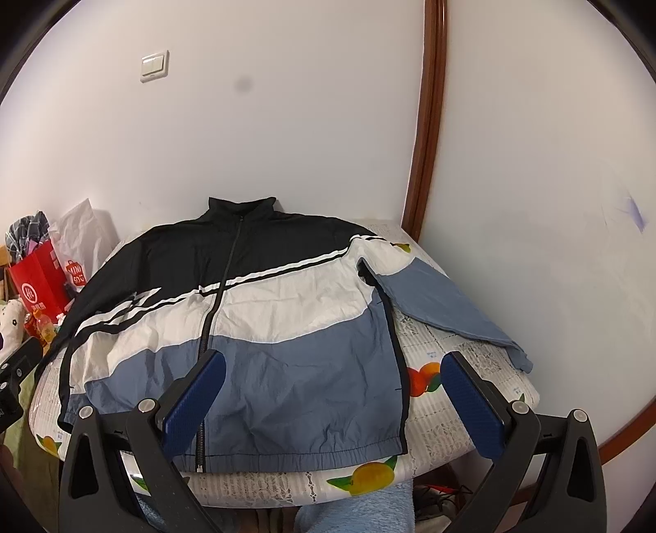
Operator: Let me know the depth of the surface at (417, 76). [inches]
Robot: approx. 22.9 in
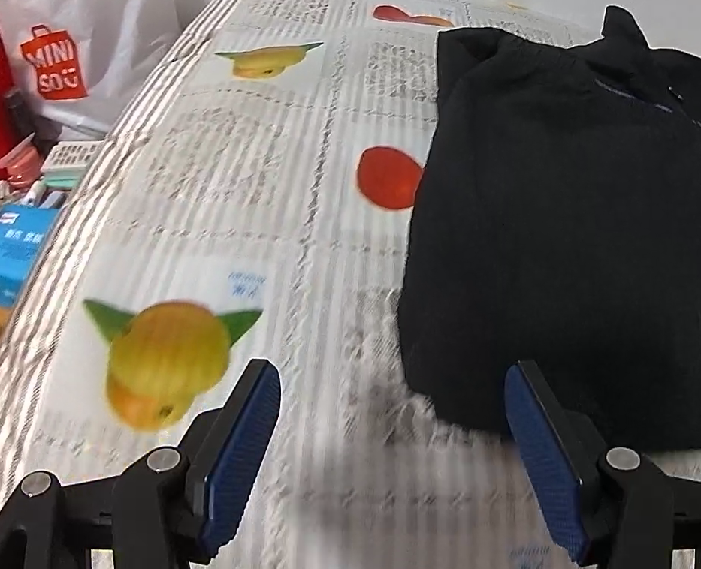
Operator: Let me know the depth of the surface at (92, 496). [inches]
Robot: approx. 2.9 in
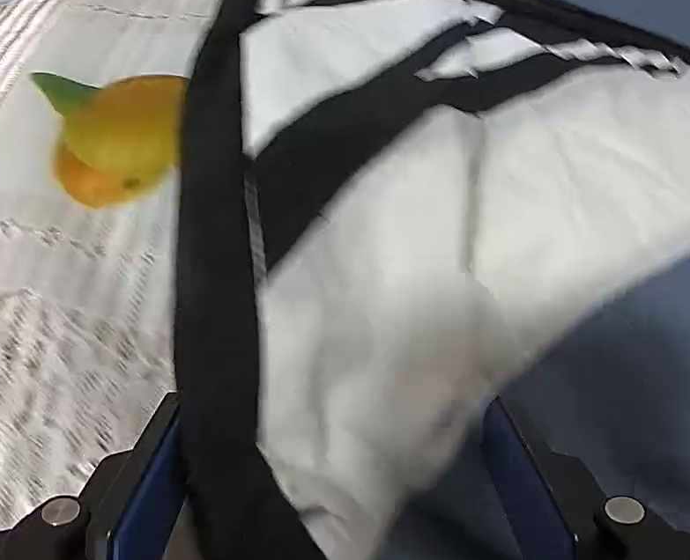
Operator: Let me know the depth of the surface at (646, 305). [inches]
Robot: approx. 6.0 in
